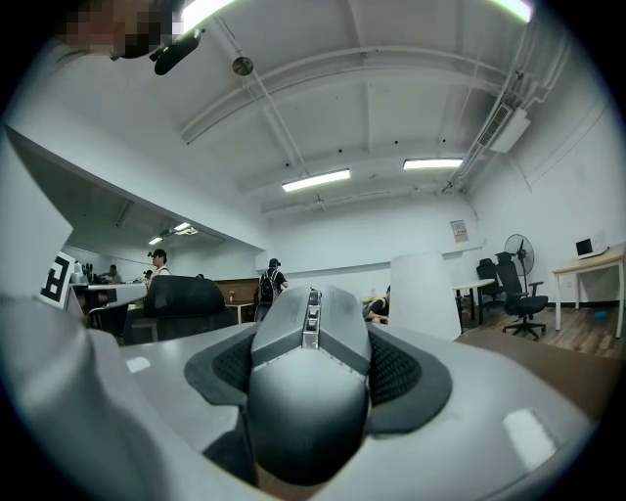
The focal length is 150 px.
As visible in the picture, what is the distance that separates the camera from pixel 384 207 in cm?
363.6

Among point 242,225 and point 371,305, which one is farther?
point 242,225

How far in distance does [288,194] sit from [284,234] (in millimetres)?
1189

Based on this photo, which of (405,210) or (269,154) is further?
(405,210)

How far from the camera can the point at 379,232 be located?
11.787 feet

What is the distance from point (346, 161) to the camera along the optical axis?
2.611m

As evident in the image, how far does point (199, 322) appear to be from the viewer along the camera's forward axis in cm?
53.5

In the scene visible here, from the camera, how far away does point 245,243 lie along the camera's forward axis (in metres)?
3.403

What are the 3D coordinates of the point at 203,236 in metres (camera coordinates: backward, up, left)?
(-4.597, 0.514, 3.878)

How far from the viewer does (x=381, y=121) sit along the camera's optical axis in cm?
194.8

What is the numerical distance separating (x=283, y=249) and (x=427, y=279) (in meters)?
4.187

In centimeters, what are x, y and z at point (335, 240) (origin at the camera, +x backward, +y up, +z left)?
(-388.4, 27.6, -63.3)

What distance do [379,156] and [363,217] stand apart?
1.631 metres

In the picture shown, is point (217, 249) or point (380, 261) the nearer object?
point (380, 261)

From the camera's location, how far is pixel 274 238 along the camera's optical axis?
441.9cm

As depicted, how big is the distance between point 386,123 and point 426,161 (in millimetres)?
978

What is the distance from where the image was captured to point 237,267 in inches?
180.65

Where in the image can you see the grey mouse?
(310, 390)
